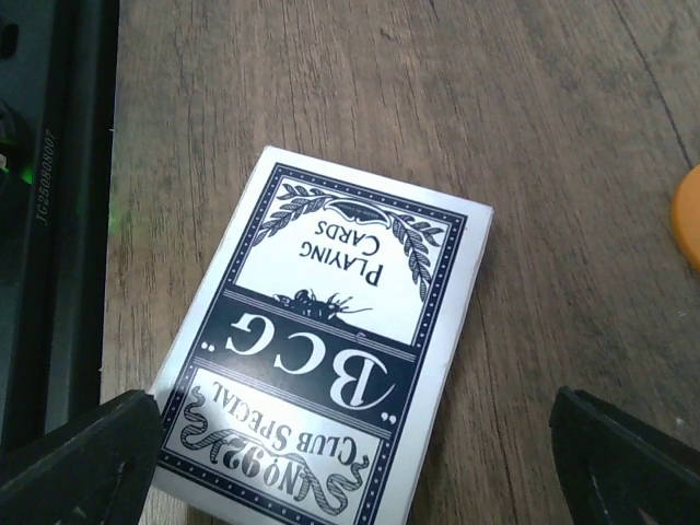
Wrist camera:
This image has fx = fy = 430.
### I want to know how far the point at <603, 156> is from the camera. Report lengths in centimeters. Just the number.
13.4

### The point at <247, 479> — depth? Report lengths in centimeters. Just the number.
9.4

### How far away from the viewer does the point at <388, 241> sit? Report lengths in centimeters. Just the number.
11.0

### the point at <372, 210> further than 30 cm from cam
(yes/no)
no

### I want to know how far the point at <117, 175> is from the camera. Report lengths in centimeters. Just the number.
14.2

### Find the distance between the point at <294, 471> and the camera. Report lengths in centimeters. Just the number.
9.4

